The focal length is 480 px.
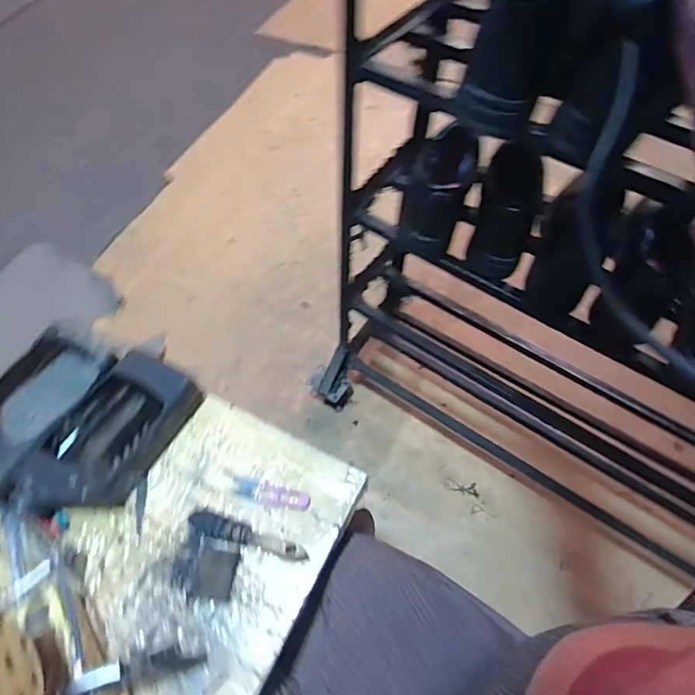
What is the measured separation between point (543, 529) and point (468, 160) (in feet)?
2.666

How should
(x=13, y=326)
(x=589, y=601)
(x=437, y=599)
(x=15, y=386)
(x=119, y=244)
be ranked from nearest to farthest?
1. (x=437, y=599)
2. (x=15, y=386)
3. (x=589, y=601)
4. (x=13, y=326)
5. (x=119, y=244)

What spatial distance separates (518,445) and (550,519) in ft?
0.598

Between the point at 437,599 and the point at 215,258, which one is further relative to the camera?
the point at 215,258

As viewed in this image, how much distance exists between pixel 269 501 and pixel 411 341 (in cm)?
70.3

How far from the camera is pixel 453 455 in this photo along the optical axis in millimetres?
1133

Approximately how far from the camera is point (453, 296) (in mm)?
1050

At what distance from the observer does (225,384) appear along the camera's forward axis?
4.068 ft

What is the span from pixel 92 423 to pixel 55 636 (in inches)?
9.53

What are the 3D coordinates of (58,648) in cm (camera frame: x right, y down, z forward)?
(-27.4, 28.6, 45.7)

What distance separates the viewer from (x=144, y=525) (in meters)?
0.572

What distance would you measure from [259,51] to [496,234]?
6.780ft

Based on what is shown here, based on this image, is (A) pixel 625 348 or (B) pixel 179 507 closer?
(B) pixel 179 507

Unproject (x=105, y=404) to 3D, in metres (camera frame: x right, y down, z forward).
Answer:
(-0.317, 0.074, 0.629)

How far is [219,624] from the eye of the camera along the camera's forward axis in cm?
51.6

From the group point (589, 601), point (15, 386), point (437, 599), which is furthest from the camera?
point (589, 601)

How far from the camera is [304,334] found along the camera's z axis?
136.0 cm

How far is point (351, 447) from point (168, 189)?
3.709 feet

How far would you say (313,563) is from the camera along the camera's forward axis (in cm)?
54.2

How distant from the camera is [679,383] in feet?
1.982

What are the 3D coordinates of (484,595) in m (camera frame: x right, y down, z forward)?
(0.278, 0.502, 0.961)

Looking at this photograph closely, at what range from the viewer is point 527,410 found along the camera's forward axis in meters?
1.108

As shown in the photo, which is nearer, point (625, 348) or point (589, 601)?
point (625, 348)
